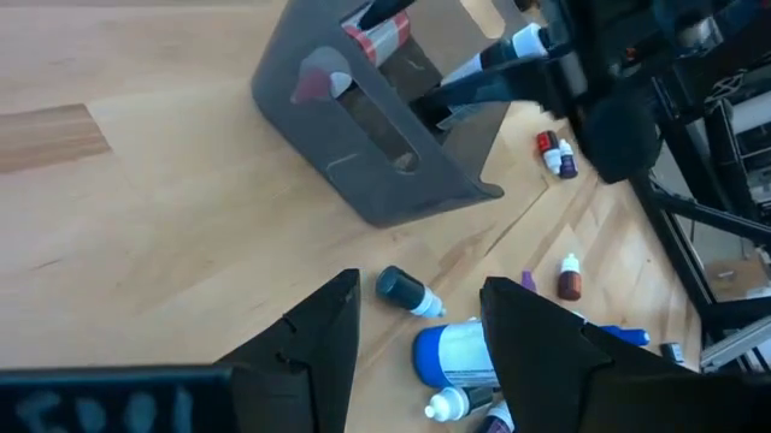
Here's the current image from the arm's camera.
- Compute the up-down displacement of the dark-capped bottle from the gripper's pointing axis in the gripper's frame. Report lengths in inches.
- 2.3 inches down.
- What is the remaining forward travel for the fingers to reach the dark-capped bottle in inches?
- 3.9 inches.
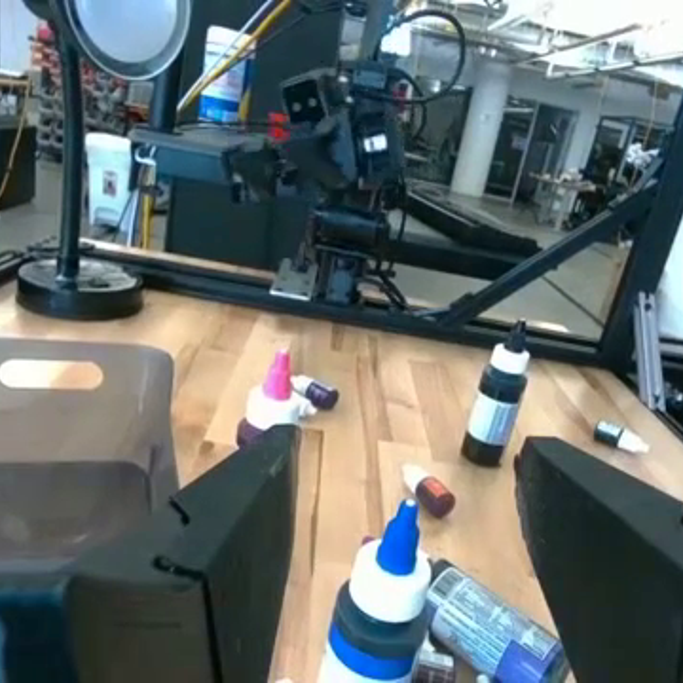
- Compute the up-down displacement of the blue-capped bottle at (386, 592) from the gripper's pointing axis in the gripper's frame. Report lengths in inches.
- 3.9 inches down.
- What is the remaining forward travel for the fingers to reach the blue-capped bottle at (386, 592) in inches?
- 3.0 inches.
